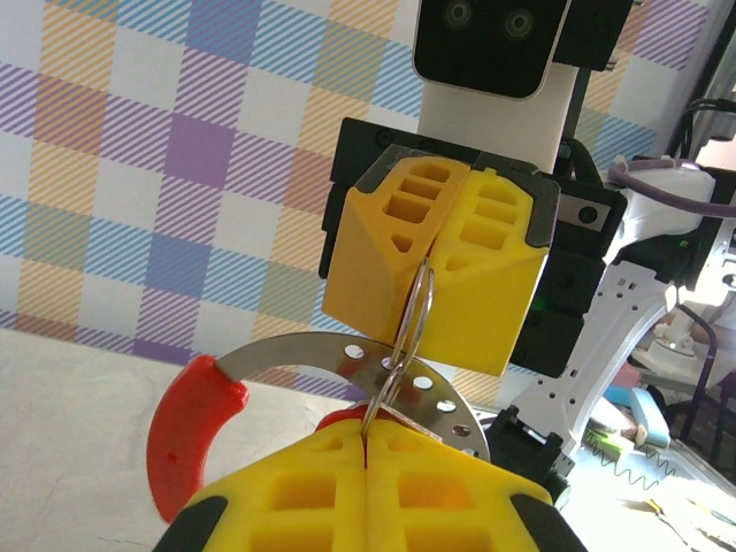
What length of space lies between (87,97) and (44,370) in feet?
1.210

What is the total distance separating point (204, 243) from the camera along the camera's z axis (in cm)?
68.3

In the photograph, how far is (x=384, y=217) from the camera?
103 millimetres

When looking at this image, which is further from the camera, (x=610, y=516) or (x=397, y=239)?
(x=610, y=516)

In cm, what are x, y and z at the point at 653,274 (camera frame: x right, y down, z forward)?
(28.2, -0.3, 43.1)

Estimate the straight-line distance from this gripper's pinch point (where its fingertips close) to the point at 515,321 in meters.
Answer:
0.042

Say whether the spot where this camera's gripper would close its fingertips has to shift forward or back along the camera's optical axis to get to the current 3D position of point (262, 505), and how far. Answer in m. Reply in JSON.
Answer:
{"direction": "back", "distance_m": 0.028}

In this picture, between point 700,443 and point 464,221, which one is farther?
point 700,443

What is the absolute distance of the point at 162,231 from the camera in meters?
0.673

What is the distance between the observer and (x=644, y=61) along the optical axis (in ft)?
2.192

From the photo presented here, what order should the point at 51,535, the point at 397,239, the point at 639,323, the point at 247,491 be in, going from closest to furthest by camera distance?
the point at 247,491, the point at 397,239, the point at 51,535, the point at 639,323

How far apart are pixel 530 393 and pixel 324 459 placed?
0.416 meters

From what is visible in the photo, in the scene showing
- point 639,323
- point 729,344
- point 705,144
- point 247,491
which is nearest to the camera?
point 247,491

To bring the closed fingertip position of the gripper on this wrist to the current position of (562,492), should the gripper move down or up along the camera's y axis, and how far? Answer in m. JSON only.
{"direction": "down", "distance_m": 0.159}

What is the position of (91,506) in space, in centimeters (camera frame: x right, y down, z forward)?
(-23.7, 20.2, 39.3)

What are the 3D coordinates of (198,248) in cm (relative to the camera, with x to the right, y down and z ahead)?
(-24.8, -4.3, 68.4)

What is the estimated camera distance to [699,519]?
0.629 meters

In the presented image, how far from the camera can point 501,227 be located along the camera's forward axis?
10.7 centimetres

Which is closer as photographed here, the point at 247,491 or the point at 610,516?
the point at 247,491

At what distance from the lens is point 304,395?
66.6 cm

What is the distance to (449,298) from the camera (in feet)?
0.290

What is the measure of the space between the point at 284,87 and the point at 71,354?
0.465m

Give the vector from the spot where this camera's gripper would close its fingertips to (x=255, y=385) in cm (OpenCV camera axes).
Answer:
(-15.3, 12.1, 55.8)

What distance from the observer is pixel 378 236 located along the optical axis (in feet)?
0.319

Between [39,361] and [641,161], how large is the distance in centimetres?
69.5

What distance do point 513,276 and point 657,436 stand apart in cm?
89.7

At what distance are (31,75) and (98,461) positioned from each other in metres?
0.514
